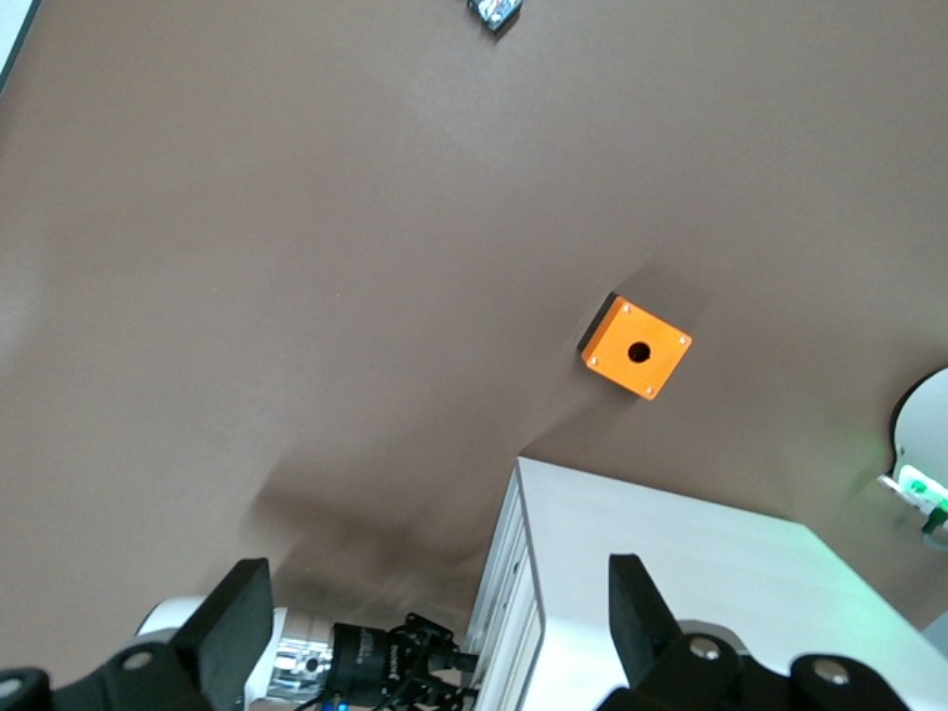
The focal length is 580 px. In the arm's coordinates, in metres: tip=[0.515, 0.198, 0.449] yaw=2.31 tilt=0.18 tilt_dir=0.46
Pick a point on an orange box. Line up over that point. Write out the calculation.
Orange box: at (630, 347)
Where the gripper would land: (483, 291)
Error right in the picture: about 0.142 m
Error up in the picture: about -0.046 m
Picture right, in the arm's axes = (cos(yaw), sin(yaw)) = (cos(2.31), sin(2.31)) = (-0.674, 0.739)
Picture up, in the arm's axes = (-sin(yaw), cos(yaw)) = (-0.739, -0.674)
Move = error right * picture right + error up * picture up = 0.142 * (-0.674, 0.739) + (-0.046) * (-0.739, -0.674) = (-0.062, 0.136) m
Goal = tip + move = (0.515, 0.198) + (-0.062, 0.136) = (0.453, 0.334) m
Length of the move = sqrt((-0.062)^2 + 0.136^2) = 0.149 m
Lined up before moving (within 0.02 m)? 0.149 >= 0.02, so no
